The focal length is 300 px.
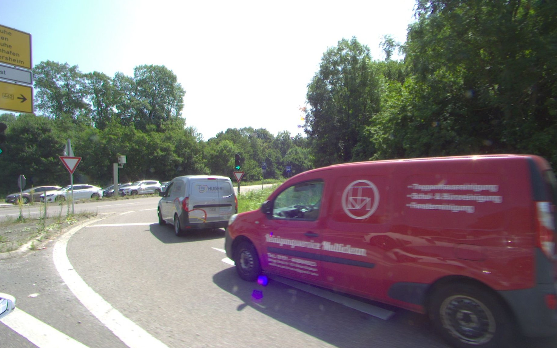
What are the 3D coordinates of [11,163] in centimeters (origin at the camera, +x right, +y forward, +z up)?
(-3650, 4092, 132)

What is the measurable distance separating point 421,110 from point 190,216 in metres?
9.30

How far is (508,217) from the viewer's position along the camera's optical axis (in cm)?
249

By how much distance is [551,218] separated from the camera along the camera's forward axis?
2353 mm

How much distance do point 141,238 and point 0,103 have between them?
24.3ft

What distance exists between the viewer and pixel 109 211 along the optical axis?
1604 centimetres

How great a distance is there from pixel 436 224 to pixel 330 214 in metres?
1.19

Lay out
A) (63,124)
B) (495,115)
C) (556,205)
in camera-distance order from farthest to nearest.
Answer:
(63,124) > (495,115) > (556,205)

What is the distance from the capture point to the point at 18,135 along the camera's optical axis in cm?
4296

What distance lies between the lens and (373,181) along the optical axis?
133 inches

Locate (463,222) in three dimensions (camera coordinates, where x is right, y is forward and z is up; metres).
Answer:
(1.69, 2.71, -0.42)

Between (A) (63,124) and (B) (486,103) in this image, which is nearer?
(B) (486,103)

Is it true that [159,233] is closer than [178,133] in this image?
Yes

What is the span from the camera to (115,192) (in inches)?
988

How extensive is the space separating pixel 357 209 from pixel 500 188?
1354 millimetres

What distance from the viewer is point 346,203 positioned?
357 centimetres

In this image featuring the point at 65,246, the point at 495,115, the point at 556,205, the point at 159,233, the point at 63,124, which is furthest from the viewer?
the point at 63,124

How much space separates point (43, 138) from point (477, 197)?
5404 cm

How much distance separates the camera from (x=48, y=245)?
7.41 meters

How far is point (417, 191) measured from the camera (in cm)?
303

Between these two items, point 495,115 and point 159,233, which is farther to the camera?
point 495,115

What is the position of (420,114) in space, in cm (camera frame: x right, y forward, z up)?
(495, 1039, 198)

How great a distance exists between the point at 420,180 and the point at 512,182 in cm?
74
